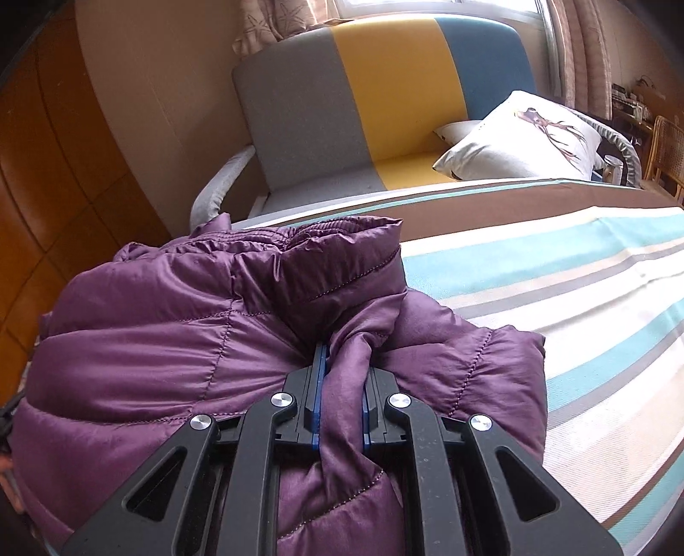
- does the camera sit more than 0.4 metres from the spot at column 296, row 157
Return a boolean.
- True
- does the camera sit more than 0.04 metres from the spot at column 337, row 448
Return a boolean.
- True
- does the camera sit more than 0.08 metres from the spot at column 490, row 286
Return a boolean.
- True
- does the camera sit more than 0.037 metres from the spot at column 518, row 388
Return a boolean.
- True
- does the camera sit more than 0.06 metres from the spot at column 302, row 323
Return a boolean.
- True
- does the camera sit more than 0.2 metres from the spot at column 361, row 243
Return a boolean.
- False
